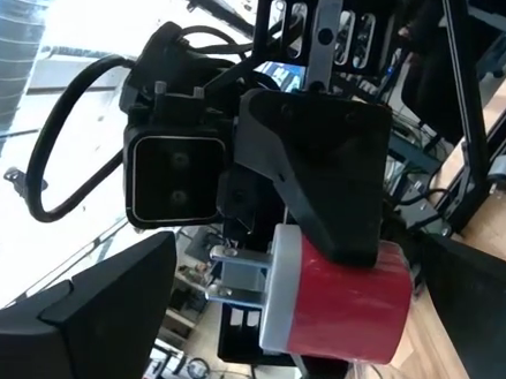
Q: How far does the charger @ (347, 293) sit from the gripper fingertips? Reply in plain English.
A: The gap from the gripper tips to the charger @ (347, 293) is around 1.0 inches.
